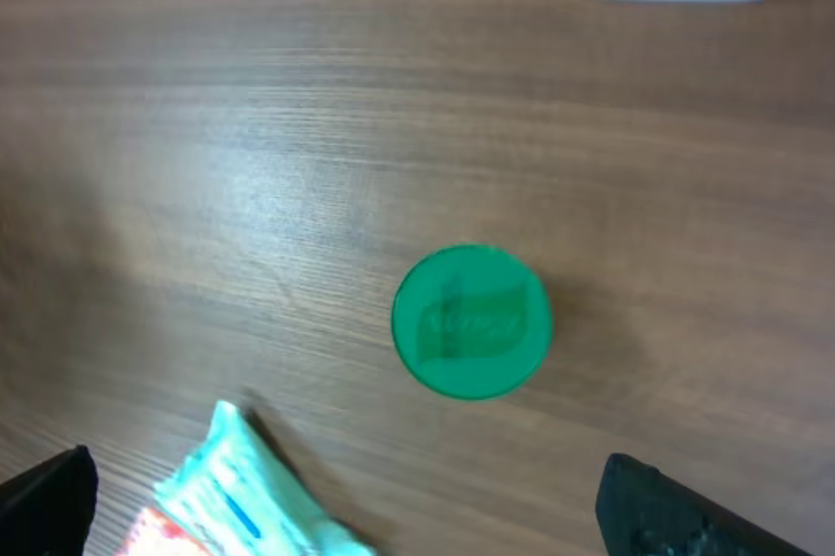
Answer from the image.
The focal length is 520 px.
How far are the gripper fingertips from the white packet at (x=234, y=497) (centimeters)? Roughly 23.3 centimeters
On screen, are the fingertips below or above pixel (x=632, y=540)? Above
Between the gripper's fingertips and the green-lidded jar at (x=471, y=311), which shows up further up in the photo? The green-lidded jar at (x=471, y=311)
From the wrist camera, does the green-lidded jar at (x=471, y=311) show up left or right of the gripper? Right
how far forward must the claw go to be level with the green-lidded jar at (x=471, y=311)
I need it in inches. Roughly 4.6 inches
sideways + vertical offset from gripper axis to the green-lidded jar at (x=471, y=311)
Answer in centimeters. 5.0 centimeters right, then 2.7 centimeters down
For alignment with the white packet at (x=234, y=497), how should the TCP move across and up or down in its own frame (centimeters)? 6.6 centimeters left, then 16.6 centimeters down
